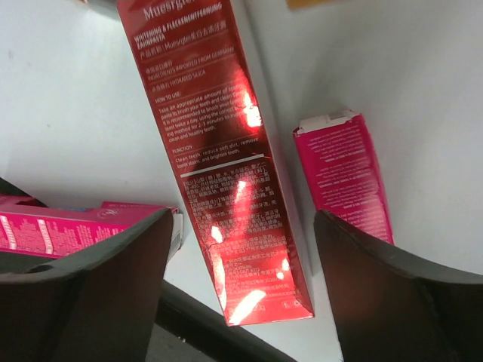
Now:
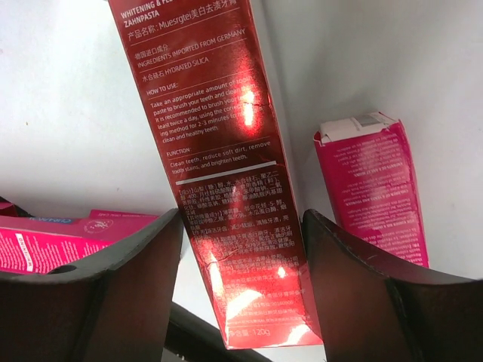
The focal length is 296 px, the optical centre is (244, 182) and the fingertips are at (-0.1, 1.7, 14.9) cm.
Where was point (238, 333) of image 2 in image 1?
[237, 310]
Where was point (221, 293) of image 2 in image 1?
[221, 273]
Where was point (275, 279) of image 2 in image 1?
[267, 257]
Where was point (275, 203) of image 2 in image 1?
[264, 190]
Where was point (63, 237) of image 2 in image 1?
[79, 222]
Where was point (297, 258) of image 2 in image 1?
[285, 237]
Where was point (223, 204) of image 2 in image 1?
[221, 192]
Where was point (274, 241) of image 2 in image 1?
[265, 223]
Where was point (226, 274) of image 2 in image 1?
[225, 254]
